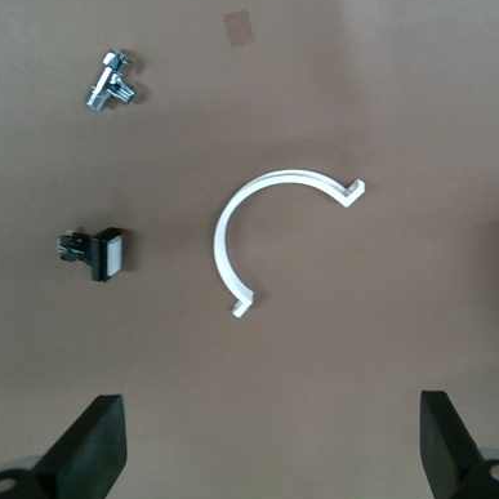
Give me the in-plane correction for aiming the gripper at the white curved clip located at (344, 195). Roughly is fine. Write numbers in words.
five centimetres to the right / five centimetres up
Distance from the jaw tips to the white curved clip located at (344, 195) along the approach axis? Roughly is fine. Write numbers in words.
thirty-five centimetres
